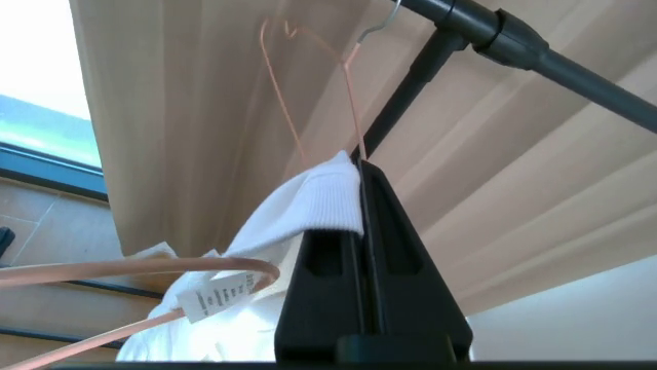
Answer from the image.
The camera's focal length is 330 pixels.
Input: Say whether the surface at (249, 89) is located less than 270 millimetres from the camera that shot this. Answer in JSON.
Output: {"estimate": false}
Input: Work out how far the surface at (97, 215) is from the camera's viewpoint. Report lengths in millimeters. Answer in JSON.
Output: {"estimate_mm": 1174}
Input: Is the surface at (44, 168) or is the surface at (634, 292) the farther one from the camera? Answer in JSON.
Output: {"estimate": "surface at (44, 168)"}
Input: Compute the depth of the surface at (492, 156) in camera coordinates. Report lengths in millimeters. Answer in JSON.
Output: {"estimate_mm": 469}
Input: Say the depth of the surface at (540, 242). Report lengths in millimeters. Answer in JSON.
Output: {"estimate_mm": 589}
